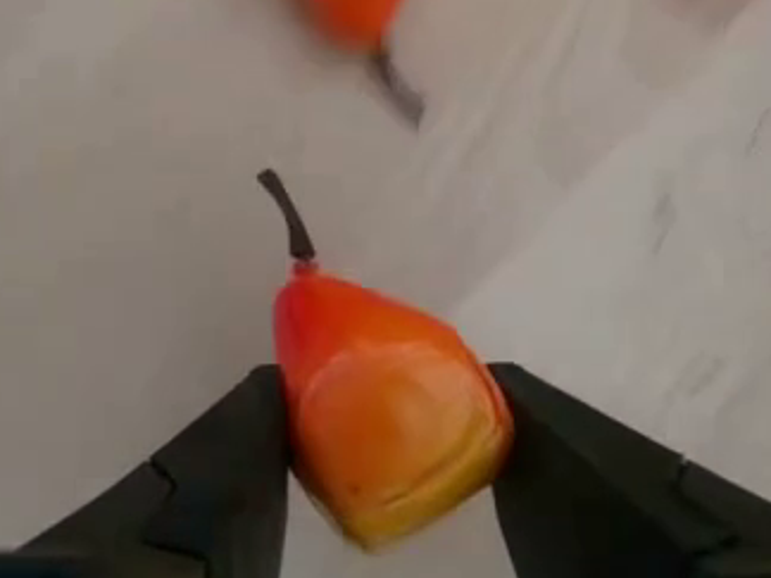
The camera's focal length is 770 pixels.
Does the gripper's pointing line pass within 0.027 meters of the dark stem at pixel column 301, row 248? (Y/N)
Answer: Y
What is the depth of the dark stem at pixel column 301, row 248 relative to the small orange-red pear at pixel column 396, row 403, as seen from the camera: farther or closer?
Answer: farther
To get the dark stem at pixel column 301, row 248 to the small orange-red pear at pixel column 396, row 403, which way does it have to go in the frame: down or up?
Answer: down
